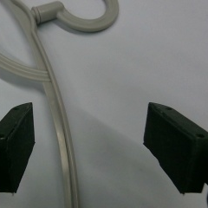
closer: the spot at [128, 64] or the spot at [3, 160]: the spot at [3, 160]
the spot at [136, 134] / the spot at [128, 64] distance: 58 mm
the spot at [99, 27] z-depth: 165 mm
proximity winner the spot at [21, 159] vs the spot at [39, 124]: the spot at [21, 159]
the spot at [136, 134] distance from viewpoint: 140 mm
distance camera to the spot at [17, 24]: 153 mm
